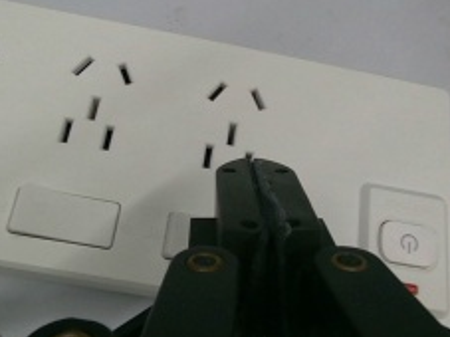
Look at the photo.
Q: real length of the power button? No need to be exact.
A: Around 2 cm.
Q: Report the point-to-point distance between the power strip at 22,131 and the power button at 407,238. No need to be exact.
A: Around 12 cm.
Q: Determine whether the power button is wider than 3 cm. Answer yes or no.
A: No.
